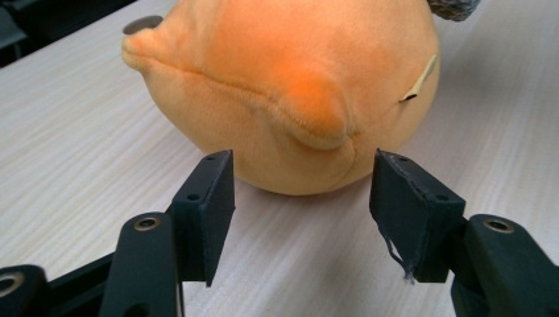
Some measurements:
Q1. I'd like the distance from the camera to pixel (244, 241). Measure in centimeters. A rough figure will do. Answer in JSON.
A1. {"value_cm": 14}

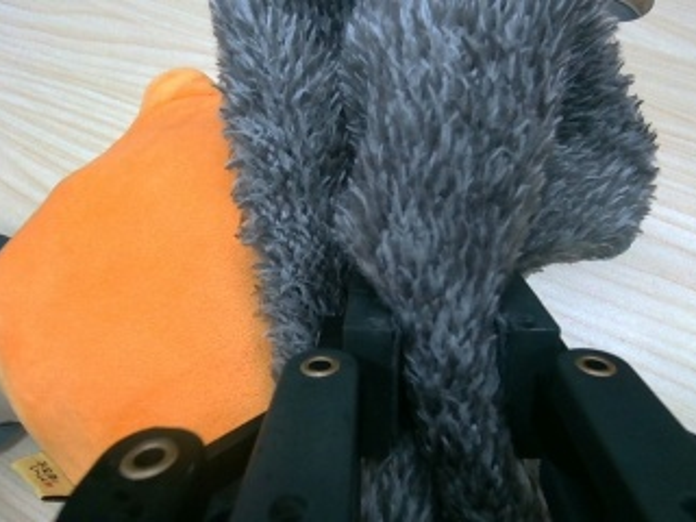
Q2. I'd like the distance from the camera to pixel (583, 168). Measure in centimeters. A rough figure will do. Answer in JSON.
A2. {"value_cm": 9}

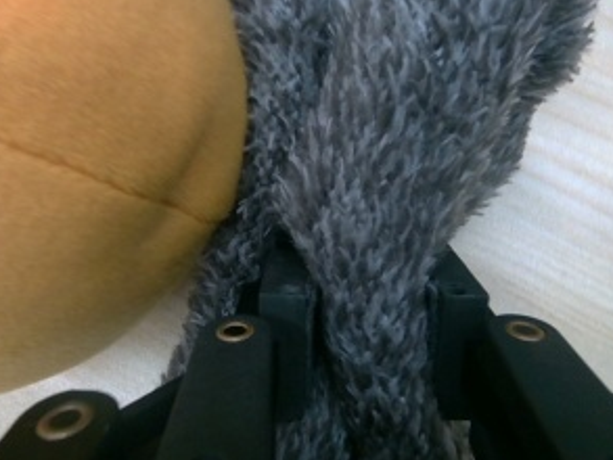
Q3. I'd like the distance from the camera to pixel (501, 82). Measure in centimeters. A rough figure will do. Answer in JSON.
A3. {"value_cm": 8}

